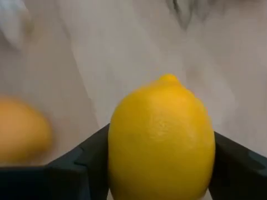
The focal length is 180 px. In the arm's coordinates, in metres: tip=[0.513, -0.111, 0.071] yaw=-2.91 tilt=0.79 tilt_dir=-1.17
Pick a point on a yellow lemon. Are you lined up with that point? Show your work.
Yellow lemon: pixel (160, 139)
Going straight down, the gripper lands at: (159, 131)
Offset right in the picture ~ 0.003 m
Offset up in the picture ~ -0.013 m
Picture right, in the arm's axes = (cos(yaw), sin(yaw)) = (cos(-2.91), sin(-2.91)) = (-0.973, -0.230)
Picture up, in the arm's axes = (-sin(yaw), cos(yaw)) = (0.230, -0.973)
Move = offset right * picture right + offset up * picture up = 0.003 * (-0.973, -0.230) + (-0.013) * (0.230, -0.973) = (-0.006, 0.012) m
Goal = tip + move = (0.513, -0.111) + (-0.006, 0.012) = (0.507, -0.099) m
Length of the move = sqrt((-0.006)**2 + 0.012**2) = 0.013 m
Lined up (within 0.02 m)? 0.013 < 0.02, so yes
